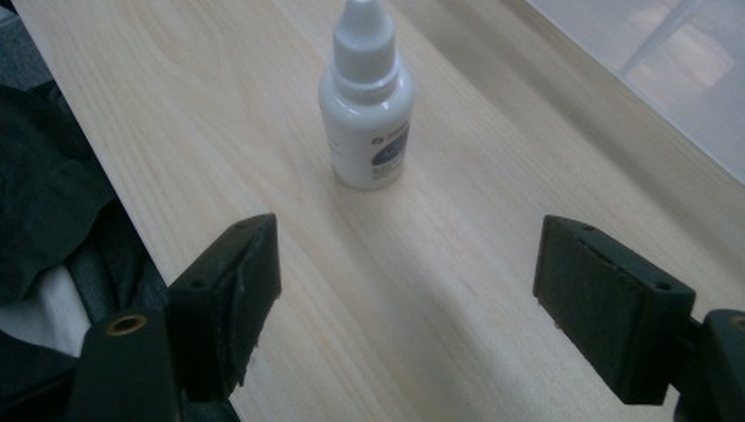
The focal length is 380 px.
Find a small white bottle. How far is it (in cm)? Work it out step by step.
Position in the image: (366, 90)
Endpoints: (318, 94), (412, 94)
Span in the image = 412 - 318 = 94 px
True span: about 2.9 cm
Depth = focal length * true span / span in the image = 380 * 2.9 / 94 = 11.7 cm
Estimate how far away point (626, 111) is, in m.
0.173
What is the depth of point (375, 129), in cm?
11.7
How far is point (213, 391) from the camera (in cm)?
6.7
